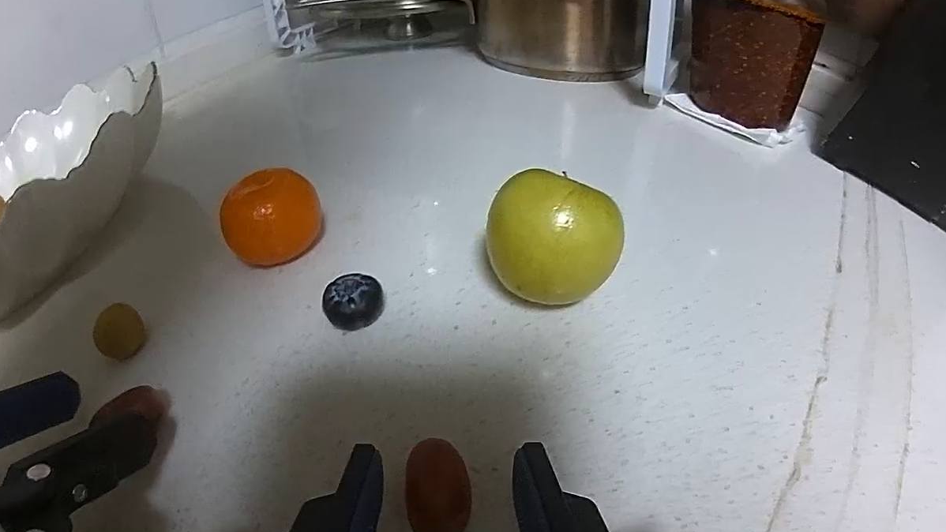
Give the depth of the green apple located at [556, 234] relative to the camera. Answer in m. Approx. 0.145 m
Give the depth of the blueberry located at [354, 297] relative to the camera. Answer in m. Approx. 0.166 m
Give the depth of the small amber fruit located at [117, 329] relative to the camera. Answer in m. Approx. 0.162 m
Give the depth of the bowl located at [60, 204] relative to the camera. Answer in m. Approx. 0.174 m
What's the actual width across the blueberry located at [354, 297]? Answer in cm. Approx. 2.2 cm
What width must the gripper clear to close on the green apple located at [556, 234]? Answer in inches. Approx. 1.8 in
